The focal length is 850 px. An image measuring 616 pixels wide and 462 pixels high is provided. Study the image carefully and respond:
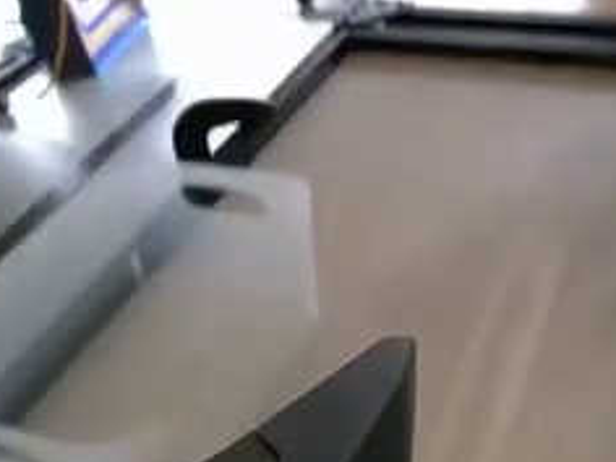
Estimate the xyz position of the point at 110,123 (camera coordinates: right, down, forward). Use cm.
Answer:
(-57.4, -32.1, 262.9)

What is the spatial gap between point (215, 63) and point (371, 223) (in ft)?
7.829

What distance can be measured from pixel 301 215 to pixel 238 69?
2.399m

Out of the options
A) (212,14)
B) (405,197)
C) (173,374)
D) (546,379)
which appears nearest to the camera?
(546,379)

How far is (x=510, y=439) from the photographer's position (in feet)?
1.345

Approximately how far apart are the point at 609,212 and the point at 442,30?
308mm

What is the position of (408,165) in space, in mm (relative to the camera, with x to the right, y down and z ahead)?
(76, -48, 621)

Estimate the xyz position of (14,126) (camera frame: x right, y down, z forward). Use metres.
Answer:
(-0.874, -0.318, 2.707)

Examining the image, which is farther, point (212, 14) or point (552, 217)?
point (212, 14)

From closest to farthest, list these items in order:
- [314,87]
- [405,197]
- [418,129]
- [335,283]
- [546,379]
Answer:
[546,379], [335,283], [405,197], [418,129], [314,87]

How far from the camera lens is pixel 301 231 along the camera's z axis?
48.1cm

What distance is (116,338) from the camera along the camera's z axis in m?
0.522

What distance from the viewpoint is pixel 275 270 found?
1.683ft

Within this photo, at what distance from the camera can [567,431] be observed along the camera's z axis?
40.6 cm

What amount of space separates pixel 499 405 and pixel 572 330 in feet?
0.223

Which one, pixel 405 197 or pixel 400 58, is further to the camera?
pixel 400 58

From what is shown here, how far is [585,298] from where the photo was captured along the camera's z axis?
18.74 inches

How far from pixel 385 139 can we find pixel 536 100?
0.129 m

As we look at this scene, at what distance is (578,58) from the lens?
69.5 centimetres

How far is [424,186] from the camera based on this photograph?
0.596m

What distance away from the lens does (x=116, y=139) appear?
254.5 centimetres

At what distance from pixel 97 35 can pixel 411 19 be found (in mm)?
2370

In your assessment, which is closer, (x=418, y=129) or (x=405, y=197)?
(x=405, y=197)
